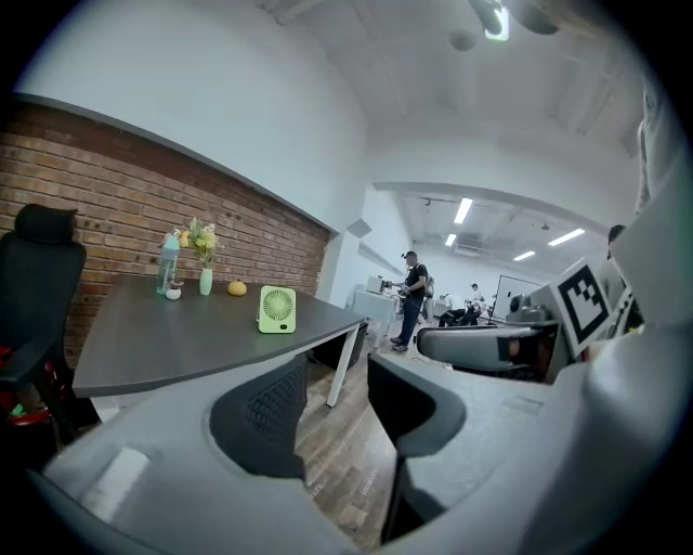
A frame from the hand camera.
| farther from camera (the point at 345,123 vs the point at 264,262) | the point at 345,123 |
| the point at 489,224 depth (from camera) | 345cm |
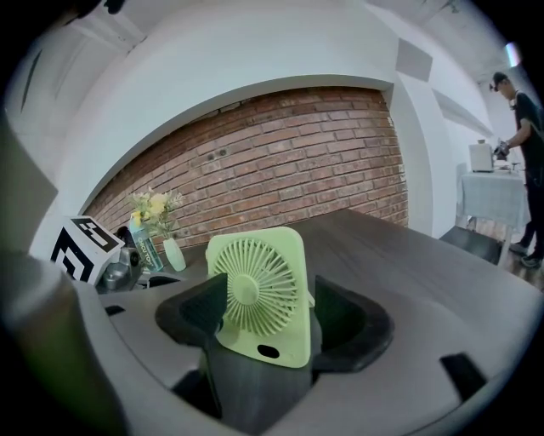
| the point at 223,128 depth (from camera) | 57cm |
